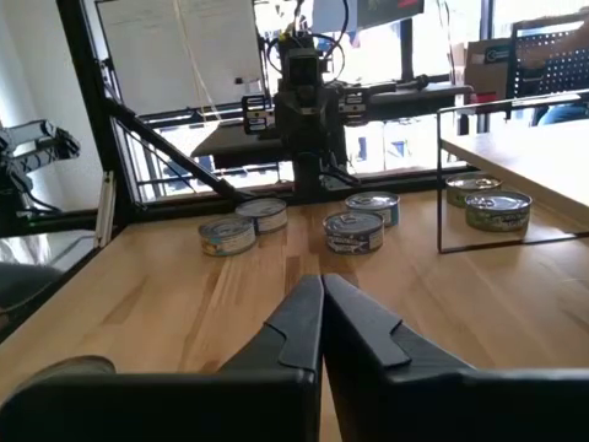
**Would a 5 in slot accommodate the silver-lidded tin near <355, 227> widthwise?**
Yes

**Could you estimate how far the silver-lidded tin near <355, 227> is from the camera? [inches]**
The silver-lidded tin near <355, 227> sits about 21.8 in away.

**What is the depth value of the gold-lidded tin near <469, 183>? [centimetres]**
Looks like 65.1 cm.

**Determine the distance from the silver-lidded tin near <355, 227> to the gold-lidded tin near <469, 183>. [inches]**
I get 9.3 in.

